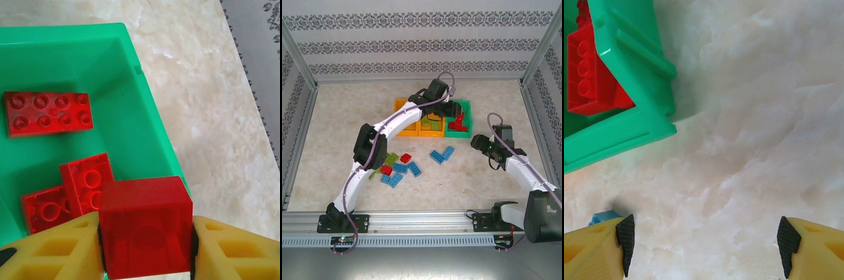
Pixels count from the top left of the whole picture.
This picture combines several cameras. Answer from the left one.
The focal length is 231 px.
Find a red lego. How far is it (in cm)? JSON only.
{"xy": [145, 228], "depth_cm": 7.9}
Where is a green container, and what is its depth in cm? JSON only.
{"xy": [139, 87], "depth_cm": 16.2}
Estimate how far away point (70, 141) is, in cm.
20.3
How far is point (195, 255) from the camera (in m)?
0.08
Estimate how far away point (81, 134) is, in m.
0.21
